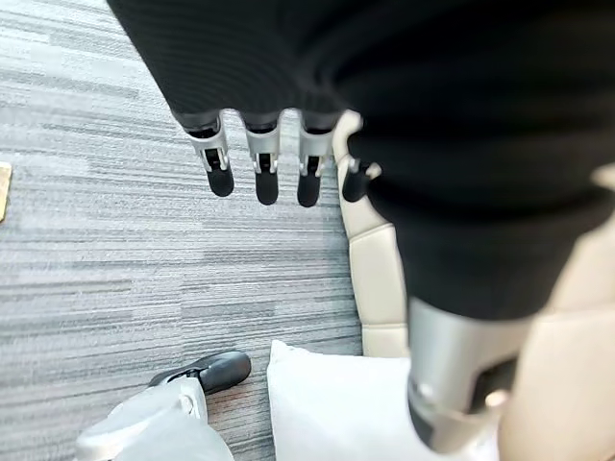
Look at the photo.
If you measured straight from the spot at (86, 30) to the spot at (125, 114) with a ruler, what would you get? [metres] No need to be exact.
It comes to 0.21 metres.

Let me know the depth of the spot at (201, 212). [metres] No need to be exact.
The camera is 0.62 metres from the spot at (201, 212).

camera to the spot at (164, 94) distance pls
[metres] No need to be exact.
Maybe 0.09 metres.

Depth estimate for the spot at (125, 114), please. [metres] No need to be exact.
Somewhere near 0.62 metres.

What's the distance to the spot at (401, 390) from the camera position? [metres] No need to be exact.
About 0.42 metres.

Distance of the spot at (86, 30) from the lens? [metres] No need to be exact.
Around 0.63 metres.

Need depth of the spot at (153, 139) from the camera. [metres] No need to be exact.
It's roughly 0.62 metres from the lens.

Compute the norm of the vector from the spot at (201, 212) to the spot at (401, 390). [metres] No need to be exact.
Estimated: 0.49 metres.

